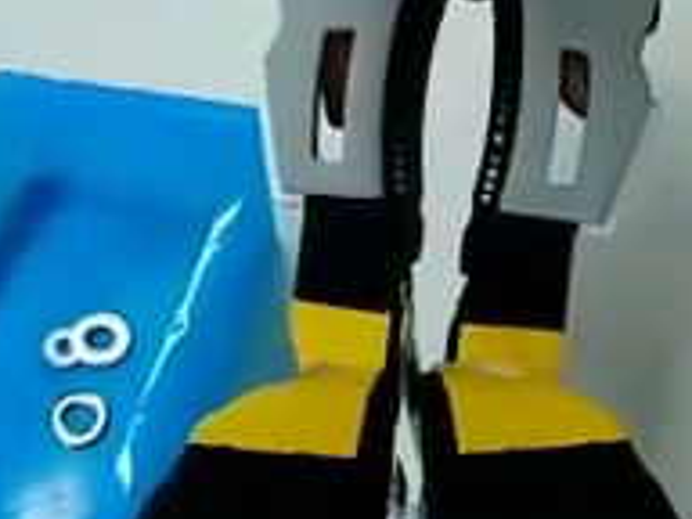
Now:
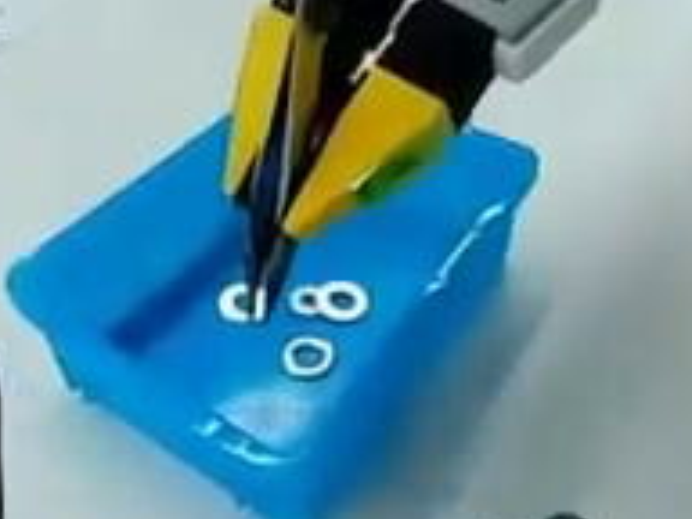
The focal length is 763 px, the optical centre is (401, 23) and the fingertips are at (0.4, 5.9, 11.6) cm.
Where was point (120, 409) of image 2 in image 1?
out of view
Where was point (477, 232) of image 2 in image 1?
[215, 244]
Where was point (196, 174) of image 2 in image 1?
out of view
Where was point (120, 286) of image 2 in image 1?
out of view
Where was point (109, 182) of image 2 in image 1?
out of view
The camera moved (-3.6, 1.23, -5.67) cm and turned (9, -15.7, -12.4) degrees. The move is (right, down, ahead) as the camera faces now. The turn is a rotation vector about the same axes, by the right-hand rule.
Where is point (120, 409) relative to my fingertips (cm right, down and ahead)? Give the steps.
Same point in image 1: out of view, so can't triangulate
Estimated depth ≈ 20.7 cm
Right of the camera ≈ -8.9 cm
Down from the camera ≈ 12.2 cm
From the fingertips = (right, down, depth) - fingertips = (-8.9, 12.2, 20.7) - (0.4, 5.9, 11.6) = (-9.3, 6.3, 9.1) cm
Would the fingertips close on that exact spot? no
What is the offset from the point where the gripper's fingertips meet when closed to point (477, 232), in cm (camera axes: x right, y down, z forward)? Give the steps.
Same point in image 1: (215, 244)
Lens distortion: large, but it mostly cancels out here
Corrected for the turn = (215, 244) rotated by (-9, 15.7, 12.4) degrees = (365, 345)
Shift in y = 345 - 232 = 113 px
Pixels from centre = 345 - 23 = 322 px
Depth = (focal length · move down - pixels from centre · move ahead) / shift = (763 · 1.23 - 322 · (-5.67)) / 113 = (938.49 - (-1825.74)) / 113 = 2764.23 / 113 = 24.5 cm
Right of the camera ≈ 2.5 cm
Down from the camera ≈ 6.9 cm
From the fingertips = (right, down, depth) - fingertips = (2.5, 6.9, 24.5) - (0.4, 5.9, 11.6) = (2.1, 1.0, 12.9) cm
Would the fingertips close on that exact spot? no
